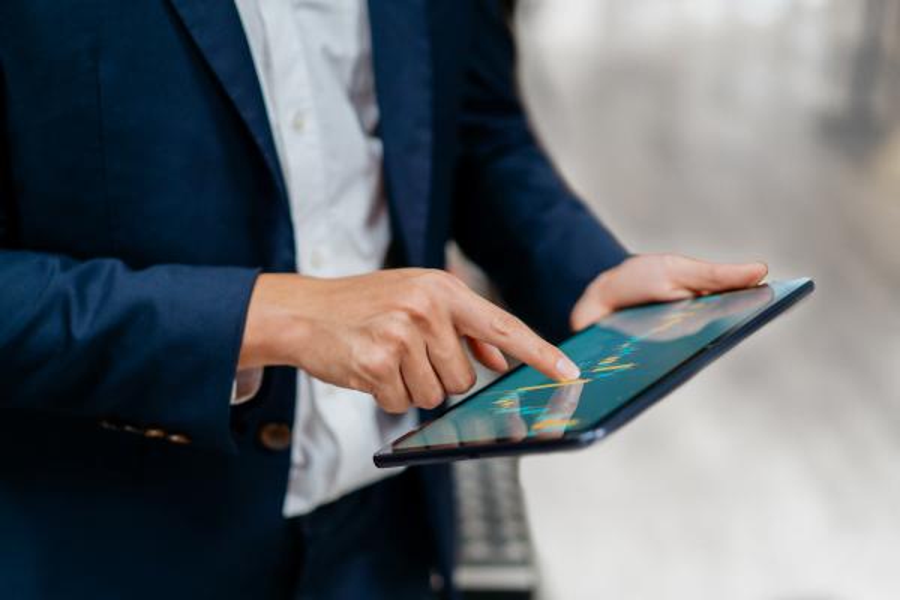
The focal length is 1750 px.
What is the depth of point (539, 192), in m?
1.34
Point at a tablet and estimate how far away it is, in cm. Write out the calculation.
Pixel: (603, 381)
Edge pixels: (378, 465), (813, 285)
Span in pixels = √((813 − 378)² + (465 − 285)²) = 471 px
Actual span ≈ 26.5 cm
Distance = focal length × actual span ÷ span in pixels = 1750 × 26.5 ÷ 471 = 98.5 cm
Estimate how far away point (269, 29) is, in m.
1.15
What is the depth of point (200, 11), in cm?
109.5
